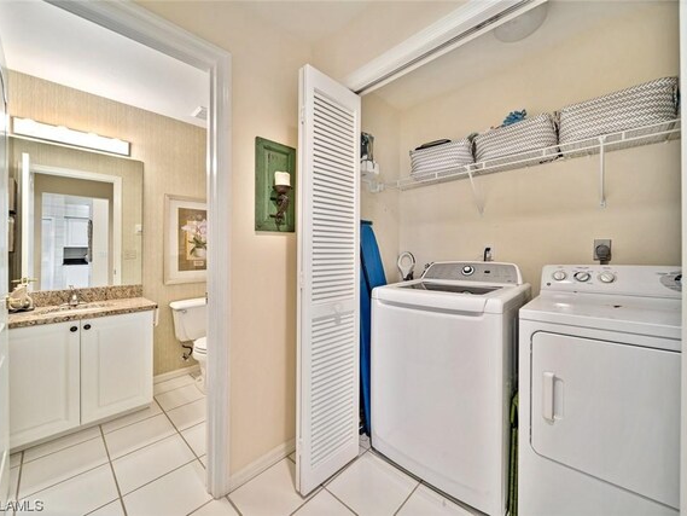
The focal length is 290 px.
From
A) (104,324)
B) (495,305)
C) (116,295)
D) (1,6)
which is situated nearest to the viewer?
(495,305)

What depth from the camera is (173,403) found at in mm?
2446

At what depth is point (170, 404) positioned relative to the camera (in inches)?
95.5

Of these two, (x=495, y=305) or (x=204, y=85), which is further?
(x=204, y=85)

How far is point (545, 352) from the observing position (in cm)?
114

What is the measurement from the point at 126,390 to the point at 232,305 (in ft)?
4.83

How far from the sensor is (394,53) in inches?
59.0

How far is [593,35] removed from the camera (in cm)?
159

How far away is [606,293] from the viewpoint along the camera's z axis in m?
1.36

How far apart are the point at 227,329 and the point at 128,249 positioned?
5.77 ft

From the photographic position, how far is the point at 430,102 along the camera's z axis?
2.28m

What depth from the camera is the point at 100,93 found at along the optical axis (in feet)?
7.96

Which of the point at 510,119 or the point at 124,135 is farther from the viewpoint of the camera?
the point at 124,135

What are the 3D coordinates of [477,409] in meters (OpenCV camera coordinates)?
(0.61, 0.68, 1.30)

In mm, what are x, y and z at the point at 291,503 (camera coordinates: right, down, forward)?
(-252, 1194, 1426)

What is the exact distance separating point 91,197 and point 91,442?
6.04ft

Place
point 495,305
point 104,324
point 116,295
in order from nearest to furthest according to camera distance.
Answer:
1. point 495,305
2. point 104,324
3. point 116,295

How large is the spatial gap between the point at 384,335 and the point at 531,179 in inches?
52.7

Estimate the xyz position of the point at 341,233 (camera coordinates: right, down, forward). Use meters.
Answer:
(-0.01, -0.14, 1.67)

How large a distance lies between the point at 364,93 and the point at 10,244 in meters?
2.60

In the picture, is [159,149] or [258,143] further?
[159,149]

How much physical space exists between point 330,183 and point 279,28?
993 millimetres

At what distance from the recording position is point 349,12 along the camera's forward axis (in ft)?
5.37
